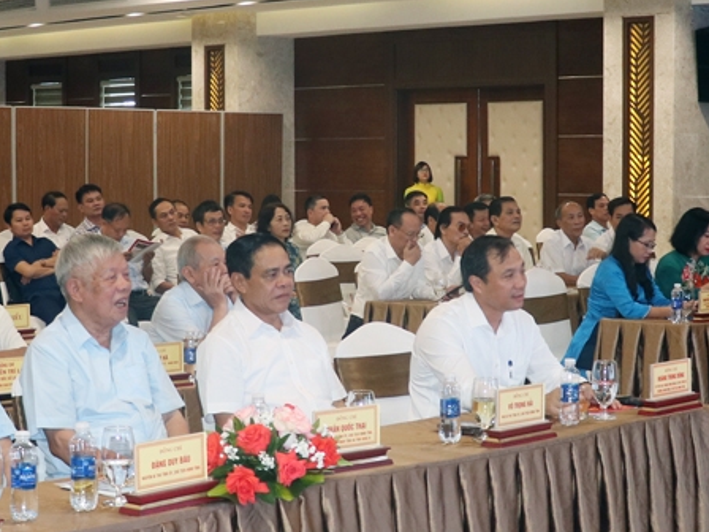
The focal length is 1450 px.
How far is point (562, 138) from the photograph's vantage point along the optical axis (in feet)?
47.9

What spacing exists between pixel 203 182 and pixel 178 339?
31.8ft

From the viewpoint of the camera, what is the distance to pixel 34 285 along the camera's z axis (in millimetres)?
9201

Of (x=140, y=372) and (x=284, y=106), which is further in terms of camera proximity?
(x=284, y=106)

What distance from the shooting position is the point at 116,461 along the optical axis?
302 centimetres

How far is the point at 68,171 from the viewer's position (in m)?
14.9

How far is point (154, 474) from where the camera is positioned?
9.98ft

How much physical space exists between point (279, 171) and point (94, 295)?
1266 centimetres

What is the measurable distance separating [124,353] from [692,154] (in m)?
9.89

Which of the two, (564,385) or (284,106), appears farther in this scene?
(284,106)

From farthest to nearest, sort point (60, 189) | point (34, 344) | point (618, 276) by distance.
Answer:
point (60, 189), point (618, 276), point (34, 344)

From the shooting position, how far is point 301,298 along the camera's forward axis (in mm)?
8463

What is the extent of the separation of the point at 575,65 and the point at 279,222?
17.2 feet

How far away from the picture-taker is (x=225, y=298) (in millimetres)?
5640

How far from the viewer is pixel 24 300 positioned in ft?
30.8

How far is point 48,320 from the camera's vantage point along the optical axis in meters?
8.73

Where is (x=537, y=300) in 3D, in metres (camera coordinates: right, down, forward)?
(0.94, 0.17, 7.57)

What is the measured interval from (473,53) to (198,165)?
3151 millimetres

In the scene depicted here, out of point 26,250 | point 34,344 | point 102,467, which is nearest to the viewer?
point 102,467

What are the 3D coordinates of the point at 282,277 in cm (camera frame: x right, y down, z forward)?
(-21, 3, 421)

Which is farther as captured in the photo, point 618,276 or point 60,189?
point 60,189

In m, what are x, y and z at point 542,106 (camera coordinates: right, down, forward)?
(1.89, -1.62, 14.81)

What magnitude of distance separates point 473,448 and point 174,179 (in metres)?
11.9
